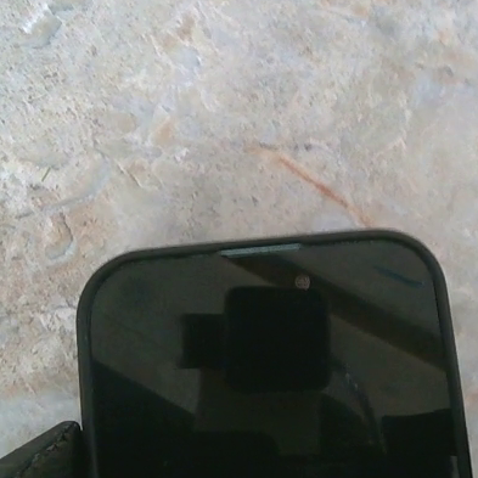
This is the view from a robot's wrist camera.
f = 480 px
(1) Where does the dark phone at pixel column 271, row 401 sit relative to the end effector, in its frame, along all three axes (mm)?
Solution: left by 5 / up by 7 / forward by 6
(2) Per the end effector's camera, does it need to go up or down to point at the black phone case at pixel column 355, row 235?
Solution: up
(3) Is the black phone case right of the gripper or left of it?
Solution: right
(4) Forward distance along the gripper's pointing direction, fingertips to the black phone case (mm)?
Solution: 27
